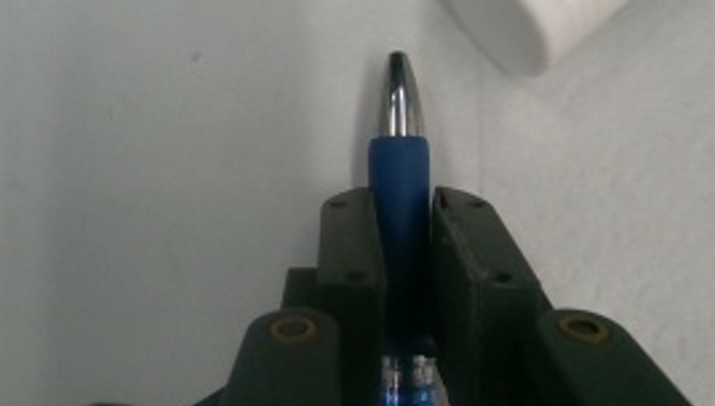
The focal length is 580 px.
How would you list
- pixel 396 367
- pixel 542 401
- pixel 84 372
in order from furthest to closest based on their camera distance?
pixel 84 372, pixel 396 367, pixel 542 401

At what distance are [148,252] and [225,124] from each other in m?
0.030

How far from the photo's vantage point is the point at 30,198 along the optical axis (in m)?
0.115

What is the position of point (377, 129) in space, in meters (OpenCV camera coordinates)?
(0.004, -0.014, 0.114)

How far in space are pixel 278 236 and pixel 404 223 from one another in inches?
1.27

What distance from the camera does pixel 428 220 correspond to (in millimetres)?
95

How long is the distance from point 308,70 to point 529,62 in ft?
0.141

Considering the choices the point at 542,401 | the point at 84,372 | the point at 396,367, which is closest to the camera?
the point at 542,401

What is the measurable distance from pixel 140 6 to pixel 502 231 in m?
0.086

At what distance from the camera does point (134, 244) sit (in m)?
0.115

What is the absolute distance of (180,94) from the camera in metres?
0.117

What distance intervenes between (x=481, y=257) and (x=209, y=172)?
62 millimetres

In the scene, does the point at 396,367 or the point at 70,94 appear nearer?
the point at 396,367

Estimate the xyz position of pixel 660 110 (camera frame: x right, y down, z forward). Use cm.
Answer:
(6.2, -1.9, 11.8)

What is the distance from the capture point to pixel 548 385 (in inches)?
2.52

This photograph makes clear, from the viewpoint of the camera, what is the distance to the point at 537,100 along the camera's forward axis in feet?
0.387

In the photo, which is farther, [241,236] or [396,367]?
[241,236]

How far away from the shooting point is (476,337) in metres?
0.073

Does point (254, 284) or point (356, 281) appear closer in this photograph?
point (356, 281)

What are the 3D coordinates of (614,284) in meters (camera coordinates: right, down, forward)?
(0.052, 0.016, 0.116)

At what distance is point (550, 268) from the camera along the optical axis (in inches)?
4.58

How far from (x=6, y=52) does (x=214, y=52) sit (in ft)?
0.139

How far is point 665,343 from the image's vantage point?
11.6 centimetres
